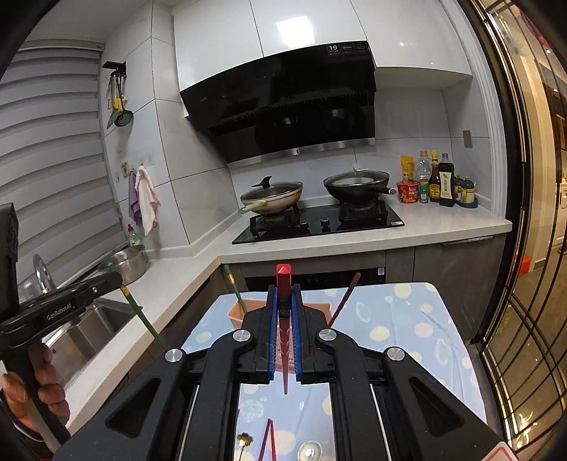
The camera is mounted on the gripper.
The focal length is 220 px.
Q1. Please tell me the depth of the surface at (291,168) as seen from the camera. Use a full sentence.
A1. From the viewpoint of this photo, the surface at (291,168) is 127.8cm away.

Q2. What's the depth of the surface at (118,155) in this frame? Use a full sentence.
A2. Seen from the camera, the surface at (118,155) lies at a depth of 83.6cm.

Q3. How far does the surface at (218,109) lie from the point of view of this shot? Use a full sentence.
A3. The camera sees the surface at (218,109) at a depth of 88.5cm.

Q4. depth of the surface at (123,202)
Use a full sentence.
A4. The surface at (123,202) sits 93.9cm from the camera.

Q5. Calculate the distance from the surface at (218,109) to the surface at (291,168). Use a full sentence.
A5. In the real scene, the surface at (218,109) and the surface at (291,168) are separated by 56.2cm, point to point.

Q6. Along the viewing direction, how far away is the surface at (274,139)? Use a full sentence.
A6. The camera is separated from the surface at (274,139) by 113.0cm.

Q7. I need to know if the surface at (250,234) is closer than 50cm to the camera.
A7. no

Q8. Distance between the surface at (118,155) and the surface at (274,139) please
Use a full sentence.
A8. The Euclidean distance from the surface at (118,155) to the surface at (274,139) measures 86.6cm.

